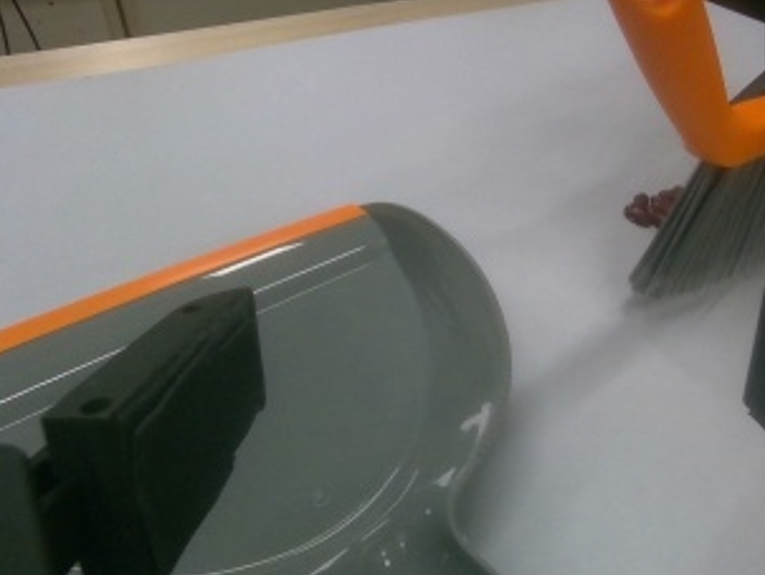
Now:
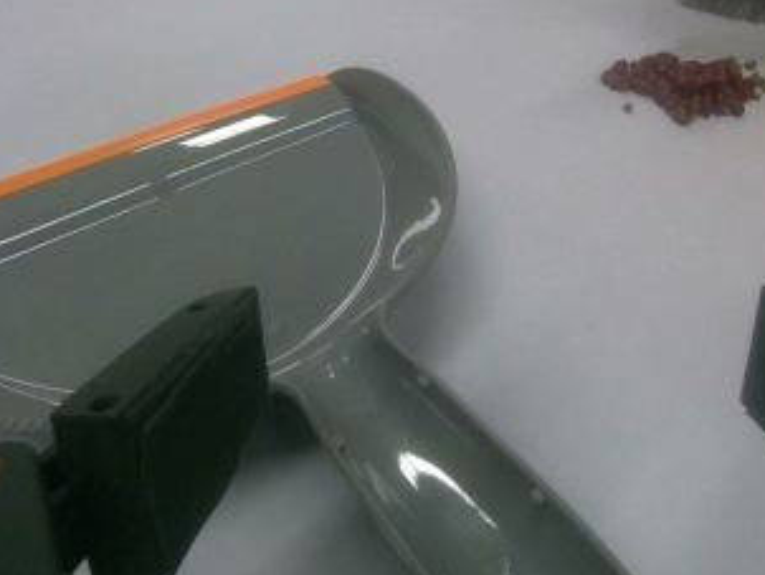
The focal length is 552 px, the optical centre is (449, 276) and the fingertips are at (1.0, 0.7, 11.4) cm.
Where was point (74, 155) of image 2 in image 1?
[100, 293]
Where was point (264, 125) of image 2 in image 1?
[297, 256]
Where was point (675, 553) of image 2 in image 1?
out of view
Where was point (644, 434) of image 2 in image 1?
out of view
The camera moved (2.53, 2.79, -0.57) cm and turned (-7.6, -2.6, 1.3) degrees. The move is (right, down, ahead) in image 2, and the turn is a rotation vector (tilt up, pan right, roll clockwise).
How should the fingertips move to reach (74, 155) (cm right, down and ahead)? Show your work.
In image 1: (100, 293)
Lens distortion: small
With the camera's turn undone = (100, 293) rotated by (7.6, 2.6, -1.3) degrees = (133, 228)
Shift in y = 228 - 155 = 73 px
Pixels from centre = 228 - 276 = -48 px
Depth = (focal length · move down - pixels from centre · move ahead) / shift = (552 · 2.79 - (-48) · (-0.57)) / 73 = (1540.08 - 27.36) / 73 = 1512.72 / 73 = 20.7 cm
Right of the camera ≈ -14.2 cm
Down from the camera ≈ -4.6 cm
Offset = (right, down, depth) - fingertips = (-14.2, -4.6, 20.7) - (1.0, 0.7, 11.4) = (-15.2, -5.3, 9.3) cm
If I closed now, would that point be between the fingertips? no
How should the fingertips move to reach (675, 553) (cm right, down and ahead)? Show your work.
In image 1: out of view, so can't triangulate
Depth ≈ 13.7 cm
Right of the camera ≈ 5.7 cm
Down from the camera ≈ 7.0 cm
Offset = (right, down, depth) - fingertips = (5.7, 7.0, 13.7) - (1.0, 0.7, 11.4) = (4.7, 6.3, 2.3) cm
If I closed now, would that point be between the fingertips? no
